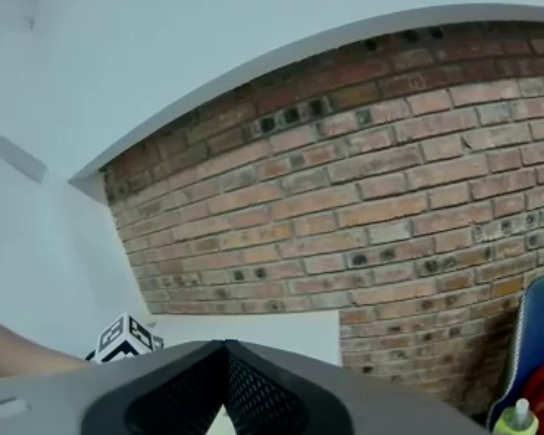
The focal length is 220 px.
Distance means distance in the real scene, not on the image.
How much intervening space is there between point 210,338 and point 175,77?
74.3cm

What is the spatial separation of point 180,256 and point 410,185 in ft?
2.427

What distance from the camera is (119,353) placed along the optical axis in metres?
0.208

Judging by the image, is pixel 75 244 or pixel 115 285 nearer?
pixel 75 244

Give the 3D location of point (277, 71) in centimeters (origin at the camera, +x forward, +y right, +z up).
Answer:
(54.8, 2.5, 38.9)

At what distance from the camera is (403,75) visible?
1.587ft

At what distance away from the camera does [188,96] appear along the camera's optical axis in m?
0.479

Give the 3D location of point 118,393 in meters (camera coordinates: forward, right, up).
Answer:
(0.046, -0.046, -0.055)

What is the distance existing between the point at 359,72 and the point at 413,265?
51.0 cm

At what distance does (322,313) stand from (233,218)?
1.299 feet

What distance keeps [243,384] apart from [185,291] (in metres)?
0.782

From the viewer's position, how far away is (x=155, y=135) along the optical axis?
667 mm

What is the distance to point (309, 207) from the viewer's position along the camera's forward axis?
0.604 m

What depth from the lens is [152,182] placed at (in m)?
0.708

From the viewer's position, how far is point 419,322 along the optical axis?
58.2 cm

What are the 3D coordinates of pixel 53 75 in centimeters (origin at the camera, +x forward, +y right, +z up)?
(53.7, -81.0, 59.2)

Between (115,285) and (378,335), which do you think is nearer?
(378,335)

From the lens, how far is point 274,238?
643 millimetres

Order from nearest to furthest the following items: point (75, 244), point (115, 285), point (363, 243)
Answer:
point (363, 243) < point (75, 244) < point (115, 285)

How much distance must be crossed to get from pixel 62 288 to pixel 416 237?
1197mm

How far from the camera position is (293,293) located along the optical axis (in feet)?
2.167

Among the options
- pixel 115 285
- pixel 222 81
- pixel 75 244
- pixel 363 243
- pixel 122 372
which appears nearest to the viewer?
pixel 122 372
